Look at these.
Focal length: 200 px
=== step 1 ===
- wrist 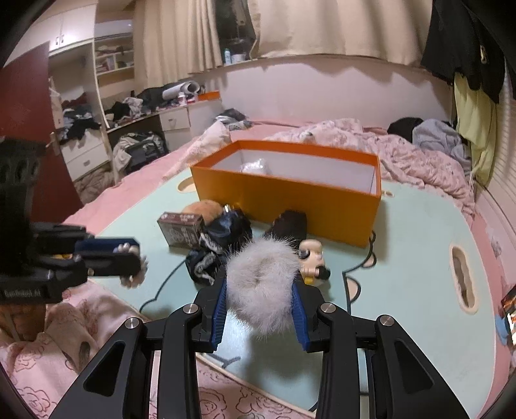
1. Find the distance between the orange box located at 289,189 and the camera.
Around 20.4 cm.
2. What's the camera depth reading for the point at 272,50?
Its depth is about 109.5 cm.
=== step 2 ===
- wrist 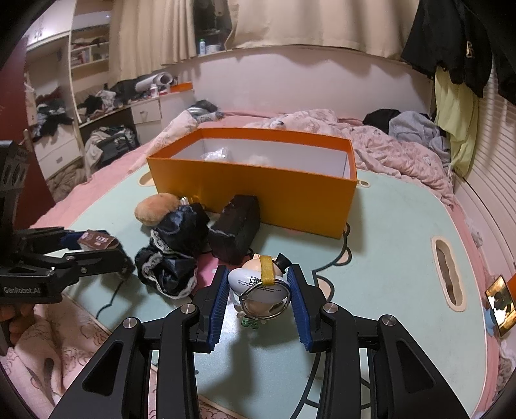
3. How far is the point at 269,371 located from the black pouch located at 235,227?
Approximately 11.1 cm.
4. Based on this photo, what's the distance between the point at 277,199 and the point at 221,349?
Close to 13.7 cm.
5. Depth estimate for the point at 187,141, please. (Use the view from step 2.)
About 28.5 cm.
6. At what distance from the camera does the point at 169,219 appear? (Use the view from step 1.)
The depth is 21.6 cm.
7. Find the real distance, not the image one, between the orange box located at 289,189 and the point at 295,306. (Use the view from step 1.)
About 13.8 cm, straight-line.
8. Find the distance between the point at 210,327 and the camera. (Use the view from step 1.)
Maybe 7.0 cm.
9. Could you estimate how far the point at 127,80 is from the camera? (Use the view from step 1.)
Depth: 154.5 cm.
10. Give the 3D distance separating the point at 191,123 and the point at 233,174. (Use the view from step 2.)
Around 37.4 cm, point to point.
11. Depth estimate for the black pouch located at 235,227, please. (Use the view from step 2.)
15.6 cm from the camera.
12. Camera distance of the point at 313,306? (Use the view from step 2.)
It's roughly 7.7 cm from the lens.
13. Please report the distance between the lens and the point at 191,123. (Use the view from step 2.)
About 45.5 cm from the camera.
